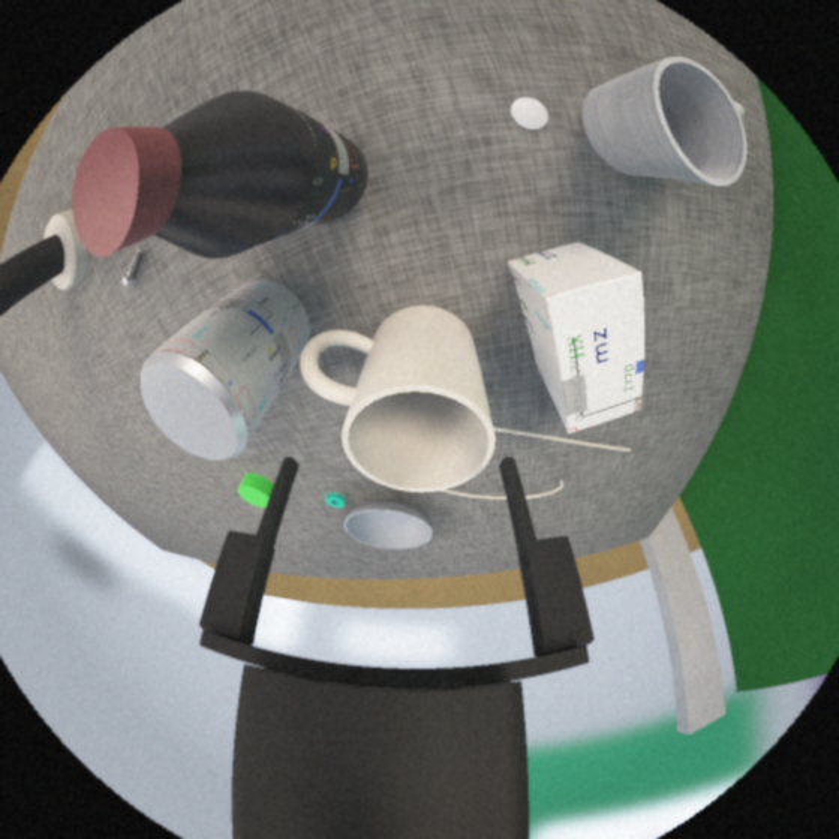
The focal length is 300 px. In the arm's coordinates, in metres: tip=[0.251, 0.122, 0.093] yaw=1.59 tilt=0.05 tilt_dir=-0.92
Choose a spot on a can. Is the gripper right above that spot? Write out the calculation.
Can: at (225, 369)
Spot straight below the gripper: (411, 341)
Error right in the picture ≈ -0.079 m
Error up in the picture ≈ 0.039 m, ignoring height (the point only appears below the landing spot because of the viewpoint)
Picture right, in the arm's axes = (cos(yaw), sin(yaw)) = (cos(1.59), sin(1.59)) = (-0.019, 1.000)
Picture up, in the arm's axes = (-sin(yaw), cos(yaw)) = (-1.000, -0.019)
Move = error right × picture right + error up × picture up = -0.079 × (-0.019, 1.000) + 0.039 × (-1.000, -0.019) = (-0.037, -0.080) m
New position = tip + move = (0.251, 0.122) + (-0.037, -0.080) = (0.214, 0.042) m
Distance to move = √((-0.037)² + (-0.080)²) = 0.088 m
Lined up (within 0.02 m)? 0.088 ≥ 0.02, so no
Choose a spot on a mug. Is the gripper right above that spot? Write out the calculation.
Mug: at (411, 421)
Spot straight below the gripper: (411, 341)
Error right in the picture ≈ 0.001 m
Error up in the picture ≈ -0.047 m
Picture right, in the arm's axes = (cos(yaw), sin(yaw)) = (cos(1.59), sin(1.59)) = (-0.019, 1.000)
Picture up, in the arm's axes = (-sin(yaw), cos(yaw)) = (-1.000, -0.019)
Move = error right × picture right + error up × picture up = 0.001 × (-0.019, 1.000) + (-0.047) × (-1.000, -0.019) = (0.047, 0.002) m
New position = tip + move = (0.251, 0.122) + (0.047, 0.002) = (0.298, 0.124) m
Distance to move = √(0.047² + 0.002²) = 0.047 m
Lined up (within 0.02 m)? 0.047 ≥ 0.02, so no
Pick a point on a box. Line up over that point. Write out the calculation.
Box: at (585, 330)
Spot straight below the gripper: (411, 341)
Error right in the picture ≈ 0.087 m
Error up in the picture ≈ 0.048 m
Picture right, in the arm's axes = (cos(yaw), sin(yaw)) = (cos(1.59), sin(1.59)) = (-0.019, 1.000)
Picture up, in the arm's axes = (-sin(yaw), cos(yaw)) = (-1.000, -0.019)
Move = error right × picture right + error up × picture up = 0.087 × (-0.019, 1.000) + 0.048 × (-1.000, -0.019) = (-0.050, 0.086) m
New position = tip + move = (0.251, 0.122) + (-0.050, 0.086) = (0.201, 0.208) m
Distance to move = √((-0.050)² + 0.086²) = 0.099 m
Lined up before the move (within 0.02 m)? 0.099 ≥ 0.02, so no
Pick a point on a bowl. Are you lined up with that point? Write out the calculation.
Bowl: at (388, 526)
Spot straight below the gripper: (411, 341)
Error right in the picture ≈ -0.037 m
Error up in the picture ≈ -0.273 m
Picture right, in the arm's axes = (cos(yaw), sin(yaw)) = (cos(1.59), sin(1.59)) = (-0.019, 1.000)
Picture up, in the arm's axes = (-sin(yaw), cos(yaw)) = (-1.000, -0.019)
Move = error right × picture right + error up × picture up = -0.037 × (-0.019, 1.000) + (-0.273) × (-1.000, -0.019) = (0.274, -0.032) m
New position = tip + move = (0.251, 0.122) + (0.274, -0.032) = (0.525, 0.090) m
Distance to move = √(0.274² + (-0.032)²) = 0.276 m
Lined up (within 0.02 m)? 0.276 ≥ 0.02, so no
